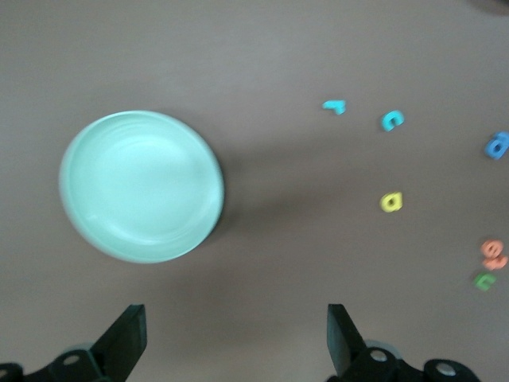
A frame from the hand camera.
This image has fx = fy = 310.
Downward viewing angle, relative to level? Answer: 75°
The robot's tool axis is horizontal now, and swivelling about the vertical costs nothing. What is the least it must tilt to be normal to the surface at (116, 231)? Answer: 67°
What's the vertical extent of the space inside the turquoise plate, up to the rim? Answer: 0.7 inches
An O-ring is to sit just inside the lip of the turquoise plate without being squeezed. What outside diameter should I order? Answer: 7.4 inches
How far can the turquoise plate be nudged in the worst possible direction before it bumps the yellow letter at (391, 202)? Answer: 8.6 inches
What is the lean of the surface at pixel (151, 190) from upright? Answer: 89°
